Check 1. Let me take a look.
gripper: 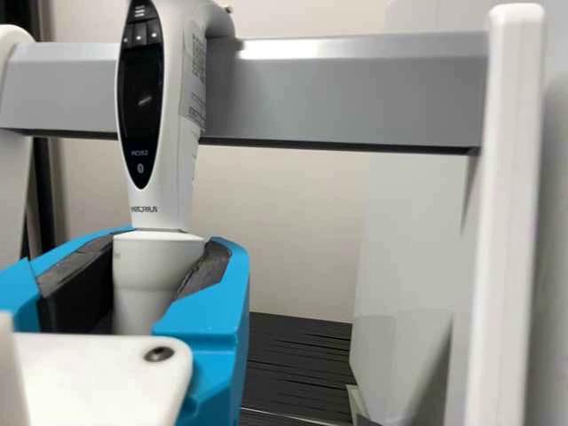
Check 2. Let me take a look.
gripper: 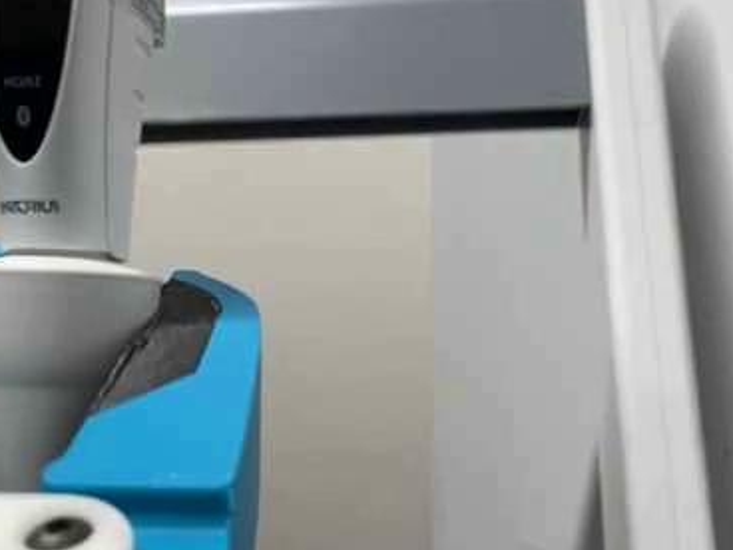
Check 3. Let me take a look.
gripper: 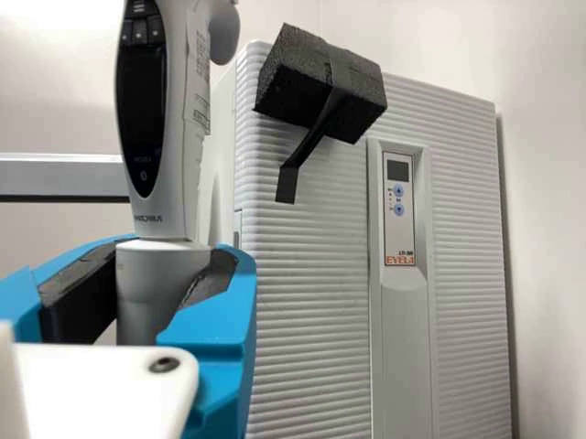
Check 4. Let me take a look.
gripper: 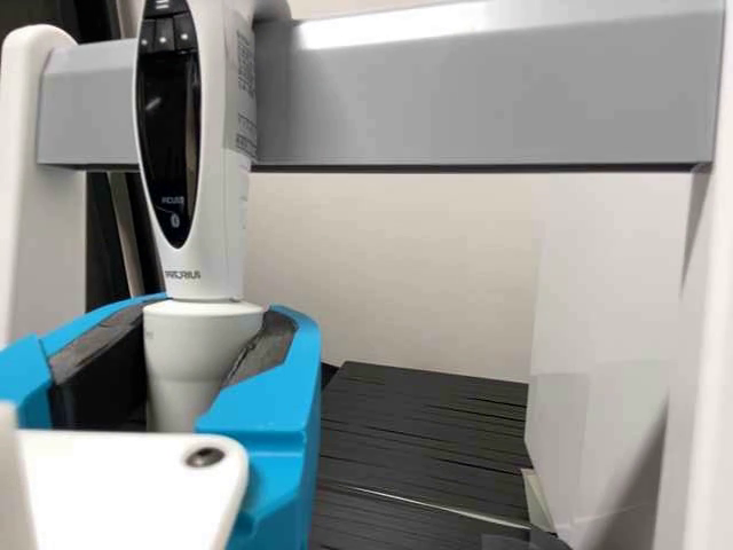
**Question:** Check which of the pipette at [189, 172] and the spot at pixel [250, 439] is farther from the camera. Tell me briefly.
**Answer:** The pipette at [189, 172] is further.

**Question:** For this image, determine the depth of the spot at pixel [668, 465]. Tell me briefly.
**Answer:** Somewhere near 13.9 centimeters.

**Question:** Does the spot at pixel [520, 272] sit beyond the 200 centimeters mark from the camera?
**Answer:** no

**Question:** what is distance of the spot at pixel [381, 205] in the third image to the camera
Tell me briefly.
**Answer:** Somewhere near 39.0 centimeters.

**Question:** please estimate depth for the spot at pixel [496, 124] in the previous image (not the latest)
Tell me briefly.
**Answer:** Approximately 49.4 centimeters.

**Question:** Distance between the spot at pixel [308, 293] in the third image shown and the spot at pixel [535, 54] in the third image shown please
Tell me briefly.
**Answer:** They're about 37.6 centimeters apart.

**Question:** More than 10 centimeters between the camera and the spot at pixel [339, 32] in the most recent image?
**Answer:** yes

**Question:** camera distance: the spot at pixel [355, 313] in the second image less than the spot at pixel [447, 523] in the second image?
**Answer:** no

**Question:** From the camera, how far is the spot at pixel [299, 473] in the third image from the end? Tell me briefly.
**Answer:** Looks like 92.1 centimeters.

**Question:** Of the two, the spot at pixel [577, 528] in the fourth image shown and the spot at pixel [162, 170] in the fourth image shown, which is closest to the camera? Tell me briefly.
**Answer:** Closer: the spot at pixel [162, 170] in the fourth image shown

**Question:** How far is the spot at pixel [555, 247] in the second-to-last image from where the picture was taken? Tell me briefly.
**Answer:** Approximately 42.1 centimeters.

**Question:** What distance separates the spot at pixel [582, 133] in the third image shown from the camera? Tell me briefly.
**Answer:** Roughly 40.3 centimeters.

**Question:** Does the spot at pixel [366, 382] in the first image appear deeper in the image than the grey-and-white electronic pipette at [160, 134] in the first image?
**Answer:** yes

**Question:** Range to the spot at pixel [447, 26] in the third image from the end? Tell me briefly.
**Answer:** About 26.5 centimeters.

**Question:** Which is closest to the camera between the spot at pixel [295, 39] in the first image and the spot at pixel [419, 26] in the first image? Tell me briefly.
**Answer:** I'd say the spot at pixel [295, 39] in the first image.

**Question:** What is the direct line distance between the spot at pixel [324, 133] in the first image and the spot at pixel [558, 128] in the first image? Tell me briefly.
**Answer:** The distance is about 10.3 centimeters.

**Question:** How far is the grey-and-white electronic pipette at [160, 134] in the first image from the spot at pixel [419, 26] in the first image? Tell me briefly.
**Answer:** It's about 29.8 centimeters.

